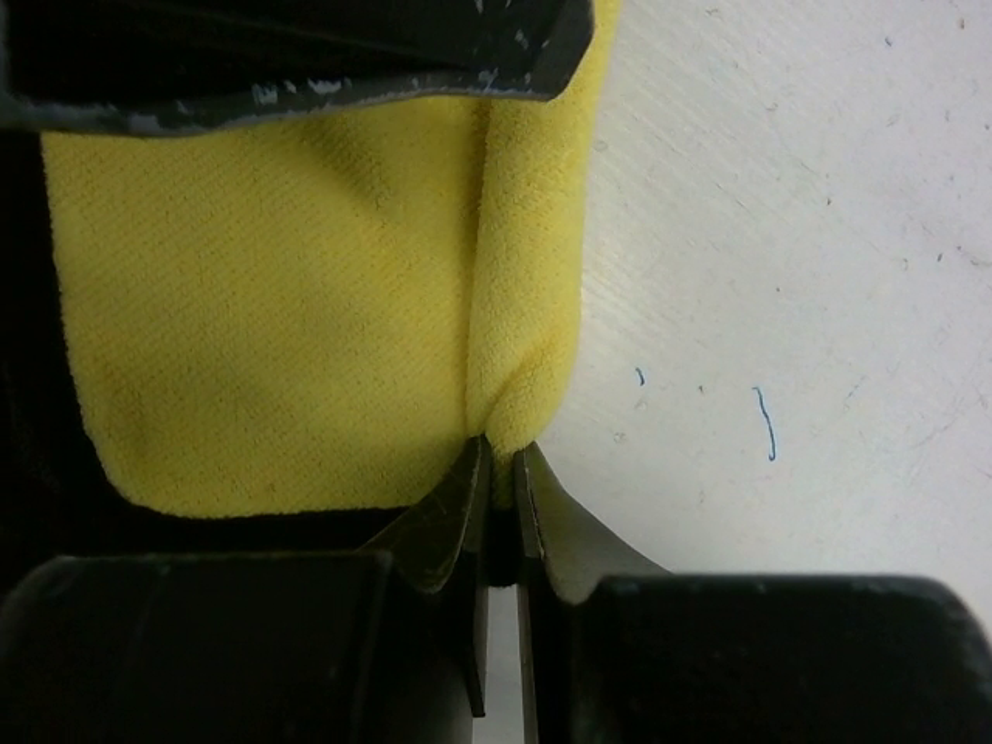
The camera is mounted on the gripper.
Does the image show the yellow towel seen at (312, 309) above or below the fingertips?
above
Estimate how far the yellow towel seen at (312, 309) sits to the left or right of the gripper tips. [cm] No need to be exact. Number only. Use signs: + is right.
-4
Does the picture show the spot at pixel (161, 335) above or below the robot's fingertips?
above
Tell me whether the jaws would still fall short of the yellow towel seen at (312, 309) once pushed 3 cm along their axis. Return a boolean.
false
